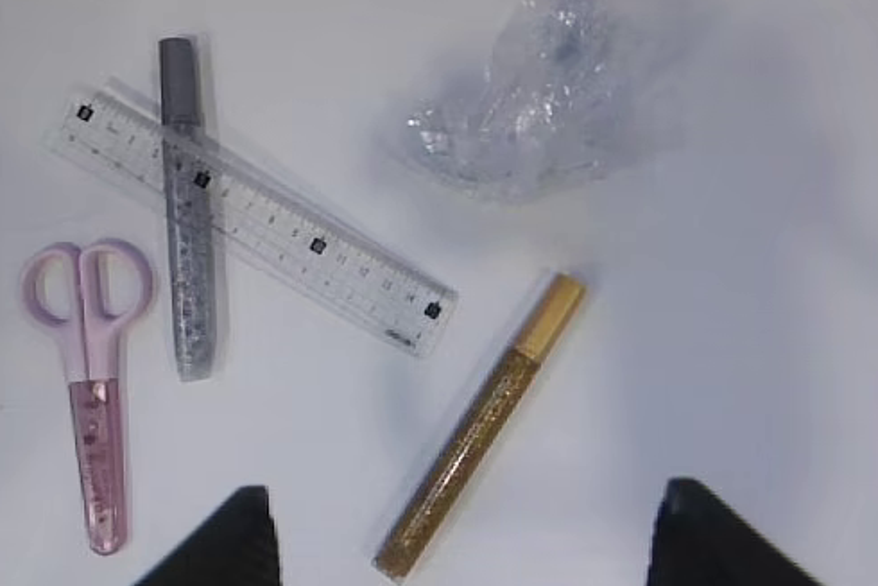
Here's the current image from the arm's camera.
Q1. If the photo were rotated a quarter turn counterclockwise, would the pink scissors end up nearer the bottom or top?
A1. bottom

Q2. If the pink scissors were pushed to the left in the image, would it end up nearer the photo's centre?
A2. no

